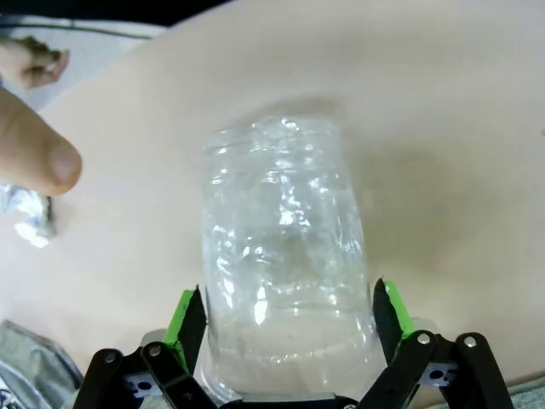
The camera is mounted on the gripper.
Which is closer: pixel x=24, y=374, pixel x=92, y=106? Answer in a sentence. Comparing how far pixel x=24, y=374 and pixel x=92, y=106 are from the camera, the nearer is pixel x=92, y=106.
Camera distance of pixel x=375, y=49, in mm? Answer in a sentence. Seen from the camera, pixel x=375, y=49 lies at a depth of 127 millimeters.
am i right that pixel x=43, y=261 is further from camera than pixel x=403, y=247 yes
